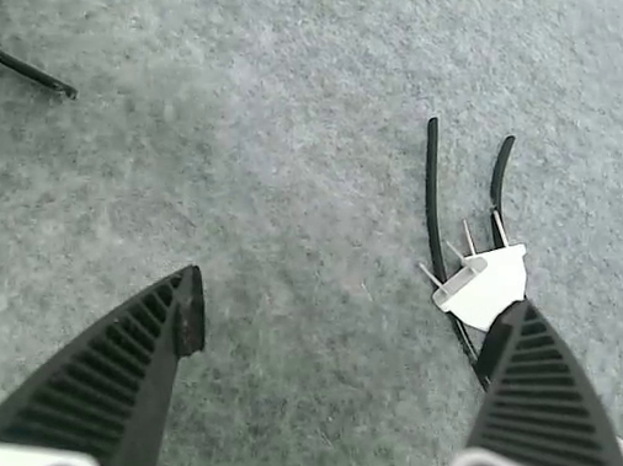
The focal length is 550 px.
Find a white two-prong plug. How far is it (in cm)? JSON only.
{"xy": [489, 284], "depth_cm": 20.7}
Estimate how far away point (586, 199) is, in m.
0.260
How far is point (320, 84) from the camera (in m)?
0.225
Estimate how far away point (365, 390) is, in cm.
18.1
